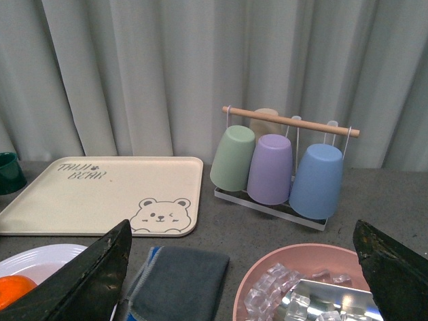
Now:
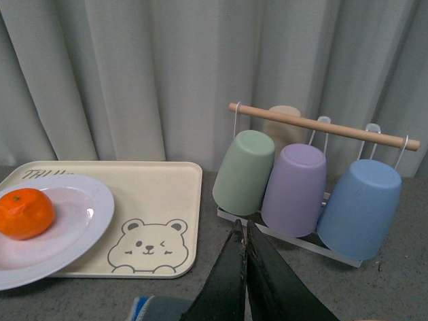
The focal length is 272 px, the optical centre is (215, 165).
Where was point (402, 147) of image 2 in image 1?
[347, 135]
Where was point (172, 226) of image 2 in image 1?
[178, 202]
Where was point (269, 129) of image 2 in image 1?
[254, 126]
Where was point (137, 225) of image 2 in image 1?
[151, 202]
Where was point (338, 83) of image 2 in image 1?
[312, 90]
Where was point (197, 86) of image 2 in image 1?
[198, 94]
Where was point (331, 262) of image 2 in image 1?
[302, 227]
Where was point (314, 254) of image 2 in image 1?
[289, 222]
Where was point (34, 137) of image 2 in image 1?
[67, 136]
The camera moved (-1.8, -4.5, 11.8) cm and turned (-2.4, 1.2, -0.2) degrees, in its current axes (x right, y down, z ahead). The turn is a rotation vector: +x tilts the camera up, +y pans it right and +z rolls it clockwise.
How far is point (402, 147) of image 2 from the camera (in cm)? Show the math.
Match in image 1: (347, 135)
Lens distortion: small
With the camera's turn undone = (347, 135) rotated by (2.4, -1.2, 0.2) degrees = (341, 124)
Disparity in x = 341 - 402 = -61 px
Pixels from centre = 341 - 215 = 126 px
Depth = (focal length * move right - pixels from centre * move ahead) / disparity = (272 * (-1.8) - 126 * 11.8) / (-61) = (-489.6 - 1486.8) / (-61) = -1976.4 / (-61) = 32.4 cm
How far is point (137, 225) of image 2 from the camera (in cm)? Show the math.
Match in image 1: (151, 202)
Lens distortion: small
With the camera's turn undone = (151, 202) rotated by (2.4, -1.2, 0.2) degrees = (145, 190)
Disparity in y = 190 - 225 = -35 px
Pixels from centre = 190 - 165 = 25 px
Depth = (focal length * move down - pixels from centre * move ahead) / disparity = (272 * (-4.5) - 25 * 11.8) / (-35) = (-1224 - 295) / (-35) = -1519 / (-35) = 43.4 cm
